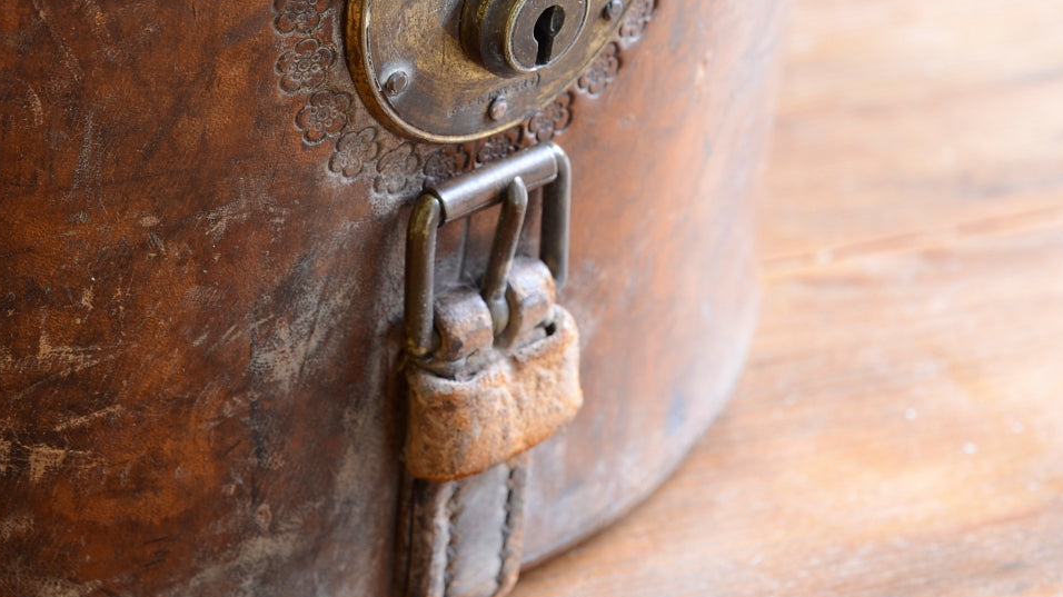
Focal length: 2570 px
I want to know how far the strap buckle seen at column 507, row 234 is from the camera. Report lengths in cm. The camera is 39.9 cm from the strap buckle seen at column 507, row 234.
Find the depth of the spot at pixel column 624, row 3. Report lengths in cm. Maybe 40.0 cm.
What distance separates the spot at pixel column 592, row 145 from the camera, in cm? 41.5 cm, roughly.
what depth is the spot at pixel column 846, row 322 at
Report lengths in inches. Somewhere near 20.8 in.
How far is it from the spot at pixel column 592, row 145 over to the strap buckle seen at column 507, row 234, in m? The distance is about 0.025 m.
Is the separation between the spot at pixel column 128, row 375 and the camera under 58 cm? yes
